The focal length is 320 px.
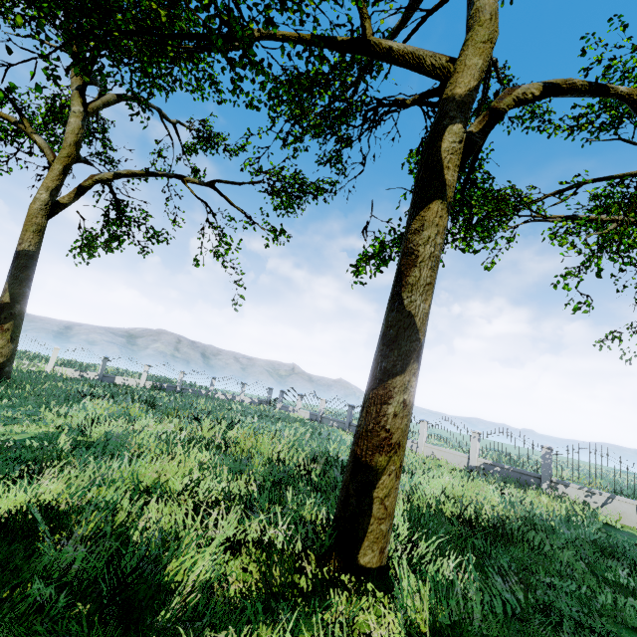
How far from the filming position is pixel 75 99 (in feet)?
59.5

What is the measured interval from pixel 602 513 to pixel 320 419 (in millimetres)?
18028

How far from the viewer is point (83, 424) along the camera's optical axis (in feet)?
35.7

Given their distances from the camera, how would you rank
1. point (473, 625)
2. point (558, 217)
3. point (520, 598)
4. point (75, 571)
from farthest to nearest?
1. point (558, 217)
2. point (520, 598)
3. point (473, 625)
4. point (75, 571)

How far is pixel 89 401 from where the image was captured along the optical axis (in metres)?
14.4

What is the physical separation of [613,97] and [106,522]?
1388 cm

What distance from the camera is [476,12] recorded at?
6.67 metres

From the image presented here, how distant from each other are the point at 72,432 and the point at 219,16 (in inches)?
475

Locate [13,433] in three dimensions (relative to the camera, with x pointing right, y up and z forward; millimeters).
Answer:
(-8343, -3144, 8711)

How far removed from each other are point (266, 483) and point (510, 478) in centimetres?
1419

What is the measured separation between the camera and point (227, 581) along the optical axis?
4.00 metres

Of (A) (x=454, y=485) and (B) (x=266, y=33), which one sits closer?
(B) (x=266, y=33)

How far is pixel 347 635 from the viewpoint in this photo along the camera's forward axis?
11.4 feet

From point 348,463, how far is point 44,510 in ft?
15.5

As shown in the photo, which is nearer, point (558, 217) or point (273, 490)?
point (273, 490)

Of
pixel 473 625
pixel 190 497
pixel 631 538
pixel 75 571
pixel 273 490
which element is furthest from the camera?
pixel 631 538

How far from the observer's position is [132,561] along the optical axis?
382cm

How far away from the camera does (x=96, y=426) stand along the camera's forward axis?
10547mm

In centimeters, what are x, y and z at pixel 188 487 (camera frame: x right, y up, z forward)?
(-272, -353, 667)

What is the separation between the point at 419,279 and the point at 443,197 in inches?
62.9

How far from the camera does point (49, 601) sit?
3166 mm

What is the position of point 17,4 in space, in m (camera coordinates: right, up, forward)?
(-19.97, 20.83, 21.12)

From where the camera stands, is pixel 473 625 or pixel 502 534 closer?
pixel 473 625
